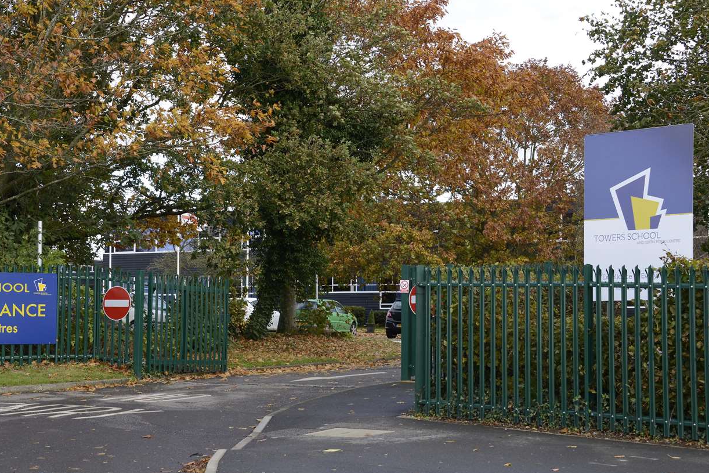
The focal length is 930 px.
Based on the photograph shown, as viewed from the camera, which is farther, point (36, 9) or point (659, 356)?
point (36, 9)

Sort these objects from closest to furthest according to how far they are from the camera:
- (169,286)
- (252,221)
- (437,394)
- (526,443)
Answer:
(526,443), (437,394), (169,286), (252,221)

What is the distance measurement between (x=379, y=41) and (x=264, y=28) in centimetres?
360

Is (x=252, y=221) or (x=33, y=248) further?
(x=252, y=221)

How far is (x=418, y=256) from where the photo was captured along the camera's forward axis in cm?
3464

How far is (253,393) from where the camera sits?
644 inches

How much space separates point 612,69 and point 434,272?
45.8 feet

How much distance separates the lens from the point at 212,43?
1006 inches

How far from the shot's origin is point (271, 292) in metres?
30.1

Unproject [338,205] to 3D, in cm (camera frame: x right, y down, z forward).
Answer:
(-46, -90, 2663)

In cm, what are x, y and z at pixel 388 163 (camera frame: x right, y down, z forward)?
(113, -242, 3100)

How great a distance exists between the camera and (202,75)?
68.6 feet

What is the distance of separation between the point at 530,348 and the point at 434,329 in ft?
4.98

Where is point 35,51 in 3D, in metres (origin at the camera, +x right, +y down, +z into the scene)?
(-6.48, -3.76, 18.52)

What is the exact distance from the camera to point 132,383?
1798 cm

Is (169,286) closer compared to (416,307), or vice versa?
(416,307)

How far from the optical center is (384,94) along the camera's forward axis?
26.6 meters

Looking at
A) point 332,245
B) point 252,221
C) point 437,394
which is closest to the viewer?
point 437,394

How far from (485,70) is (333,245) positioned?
822cm

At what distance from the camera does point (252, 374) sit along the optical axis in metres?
20.9

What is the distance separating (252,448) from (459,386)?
3.14 meters

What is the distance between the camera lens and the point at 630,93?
23739 millimetres

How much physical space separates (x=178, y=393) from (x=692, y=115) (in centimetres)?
1274
